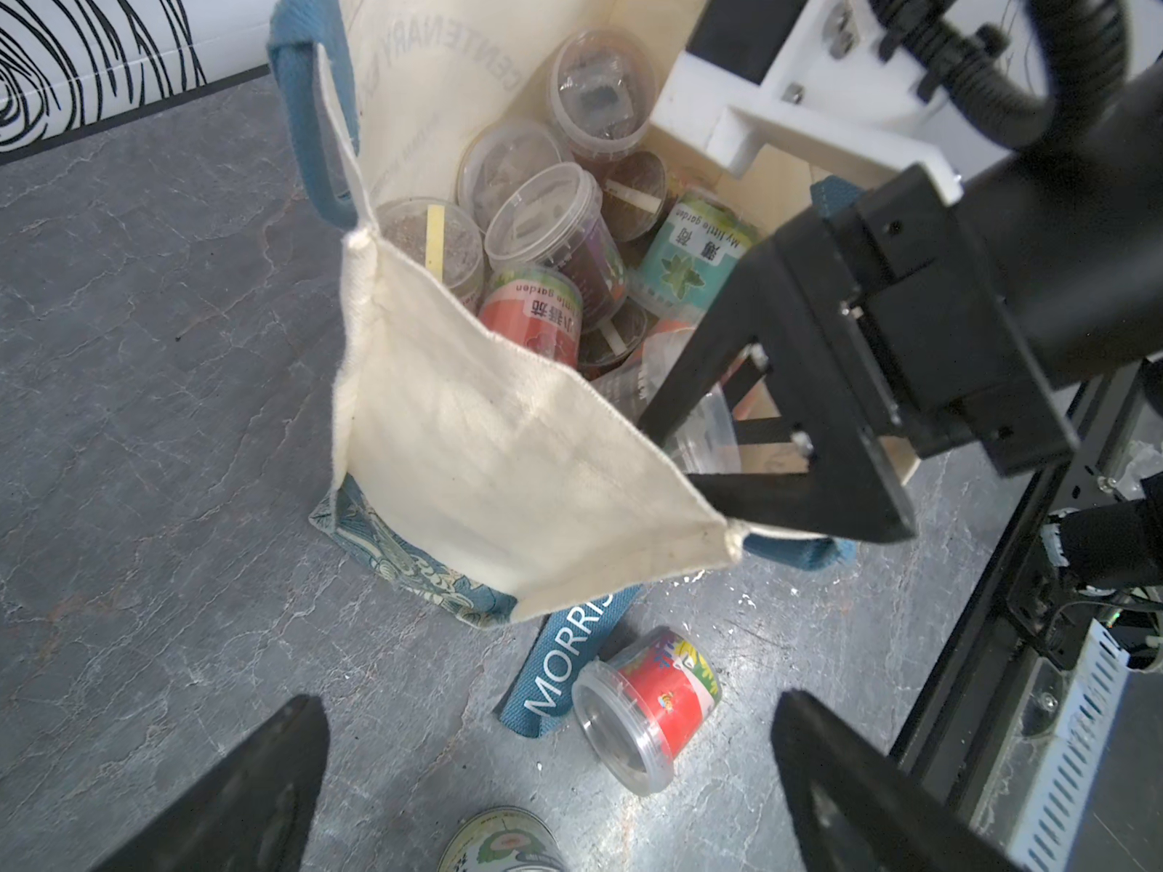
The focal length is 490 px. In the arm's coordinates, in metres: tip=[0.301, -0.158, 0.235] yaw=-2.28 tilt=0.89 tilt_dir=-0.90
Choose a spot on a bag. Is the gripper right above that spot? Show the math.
Bag: pixel (536, 510)
Spot straight below the gripper: (467, 678)
Error right in the picture ≈ 0.008 m
Error up in the picture ≈ 0.054 m
Picture right, in the arm's axes = (cos(yaw), sin(yaw)) = (cos(-2.28), sin(-2.28)) = (-0.651, -0.759)
Picture up, in the arm's axes = (-sin(yaw), cos(yaw)) = (0.759, -0.651)
Move = error right * picture right + error up * picture up = 0.008 * (-0.651, -0.759) + 0.054 * (0.759, -0.651) = (0.036, -0.041) m
New position = tip + move = (0.301, -0.158) + (0.036, -0.041) = (0.337, -0.199) m
Distance to move = sqrt(0.036^2 + (-0.041)^2) = 0.055 m
Lined up (within 0.02 m)? 0.055 >= 0.02, so no
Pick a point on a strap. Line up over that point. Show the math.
Strap: pixel (294, 62)
Spot straight below the gripper: (467, 678)
Error right in the picture ≈ -0.075 m
Error up in the picture ≈ 0.161 m
Picture right, in the arm's axes = (cos(yaw), sin(yaw)) = (cos(-2.28), sin(-2.28)) = (-0.651, -0.759)
Picture up, in the arm's axes = (-sin(yaw), cos(yaw)) = (0.759, -0.651)
Move = error right * picture right + error up * picture up = -0.075 * (-0.651, -0.759) + 0.161 * (0.759, -0.651) = (0.171, -0.048) m
New position = tip + move = (0.301, -0.158) + (0.171, -0.048) = (0.472, -0.206) m
Distance to move = sqrt(0.171^2 + (-0.048)^2) = 0.178 m
Lined up already (within 0.02 m)? 0.178 >= 0.02, so no
